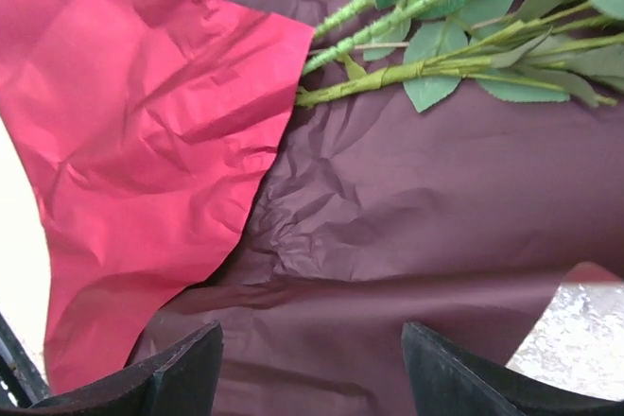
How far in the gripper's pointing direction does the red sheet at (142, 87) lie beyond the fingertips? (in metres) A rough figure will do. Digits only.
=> 0.18
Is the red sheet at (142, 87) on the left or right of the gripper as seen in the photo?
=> left
